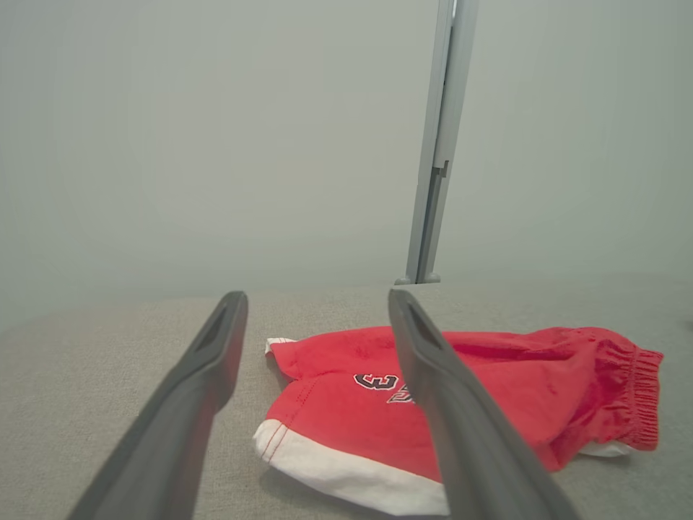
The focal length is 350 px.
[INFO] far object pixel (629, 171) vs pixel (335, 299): pixel (629, 171)
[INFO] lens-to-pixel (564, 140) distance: 80 centimeters
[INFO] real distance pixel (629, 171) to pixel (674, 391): 71 centimeters
